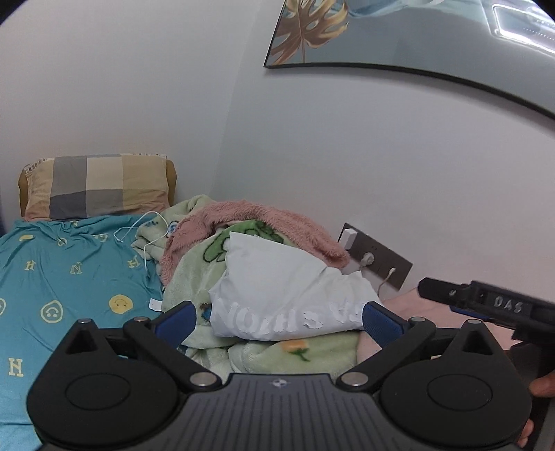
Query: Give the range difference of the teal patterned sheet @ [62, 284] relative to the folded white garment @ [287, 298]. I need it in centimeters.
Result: 7.3 cm.
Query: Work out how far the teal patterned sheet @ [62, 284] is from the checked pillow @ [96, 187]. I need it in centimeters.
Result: 54.2 cm.
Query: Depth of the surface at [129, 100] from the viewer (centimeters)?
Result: 103.4 cm.
